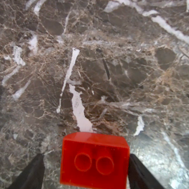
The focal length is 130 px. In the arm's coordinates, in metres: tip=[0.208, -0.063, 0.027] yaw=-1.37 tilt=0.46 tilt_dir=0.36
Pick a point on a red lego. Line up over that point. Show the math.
Red lego: at (94, 162)
Spot straight below the gripper: (83, 162)
Offset right in the image ≈ 0.008 m
Offset up in the image ≈ -0.001 m
Image right, in the arm's axes = (cos(yaw), sin(yaw)) = (cos(-1.37), sin(-1.37)) = (0.199, -0.980)
Image up, in the arm's axes = (-sin(yaw), cos(yaw)) = (0.980, 0.199)
Move = offset right × image right + offset up × image up = 0.008 × (0.199, -0.980) + (-0.001) × (0.980, 0.199) = (0.001, -0.008) m
Goal = tip + move = (0.208, -0.063) + (0.001, -0.008) = (0.209, -0.071) m
Distance to move = √(0.001² + (-0.008)²) = 0.008 m
Lined up before the move (within 0.02 m)? 0.008 < 0.02, so yes
